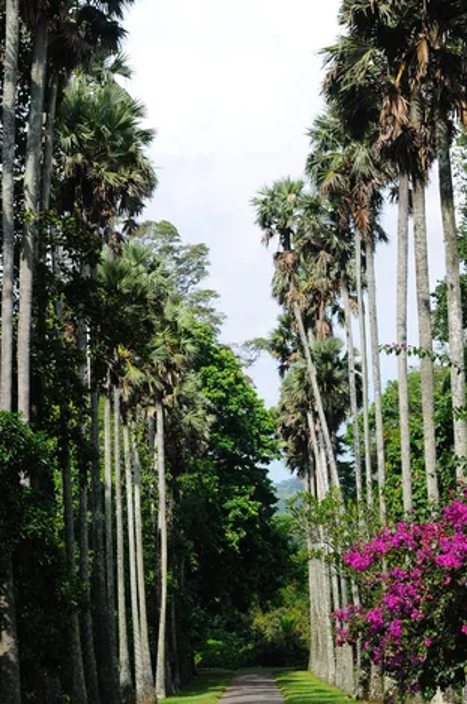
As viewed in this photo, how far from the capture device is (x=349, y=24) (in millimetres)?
24889

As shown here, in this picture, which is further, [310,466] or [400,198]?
[310,466]

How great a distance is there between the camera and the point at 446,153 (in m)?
25.3

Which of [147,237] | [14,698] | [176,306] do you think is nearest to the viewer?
[14,698]

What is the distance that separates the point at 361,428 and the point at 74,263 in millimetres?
33956

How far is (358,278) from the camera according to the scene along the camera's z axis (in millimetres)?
42955

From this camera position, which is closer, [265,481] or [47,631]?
[47,631]

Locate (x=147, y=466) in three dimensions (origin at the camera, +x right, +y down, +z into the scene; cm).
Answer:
(-401, 534, 5637)

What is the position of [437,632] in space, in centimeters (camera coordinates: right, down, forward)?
(228, 313, 1344)

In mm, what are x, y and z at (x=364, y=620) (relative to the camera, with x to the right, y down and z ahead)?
(1690, 3478, 15587)

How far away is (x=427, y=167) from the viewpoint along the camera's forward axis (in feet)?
91.3

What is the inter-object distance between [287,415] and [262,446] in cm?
1138

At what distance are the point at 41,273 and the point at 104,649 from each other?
43.6ft

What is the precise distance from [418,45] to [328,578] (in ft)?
113

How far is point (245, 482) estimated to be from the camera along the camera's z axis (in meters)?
70.1

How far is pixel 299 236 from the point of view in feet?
163

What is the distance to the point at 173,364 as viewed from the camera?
4684 cm

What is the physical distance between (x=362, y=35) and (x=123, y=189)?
37.8 ft

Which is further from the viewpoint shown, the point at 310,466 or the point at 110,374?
the point at 310,466

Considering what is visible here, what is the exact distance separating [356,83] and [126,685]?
23.3 metres

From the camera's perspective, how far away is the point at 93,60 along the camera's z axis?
32296mm

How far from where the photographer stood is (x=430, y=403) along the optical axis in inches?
1097

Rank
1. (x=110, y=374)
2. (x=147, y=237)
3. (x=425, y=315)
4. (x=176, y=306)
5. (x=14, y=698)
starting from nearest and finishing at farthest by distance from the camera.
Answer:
(x=14, y=698) < (x=425, y=315) < (x=110, y=374) < (x=176, y=306) < (x=147, y=237)
